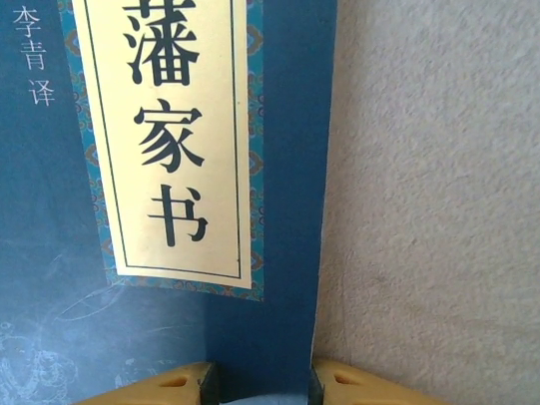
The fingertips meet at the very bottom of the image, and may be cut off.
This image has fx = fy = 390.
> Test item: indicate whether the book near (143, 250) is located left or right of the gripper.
left
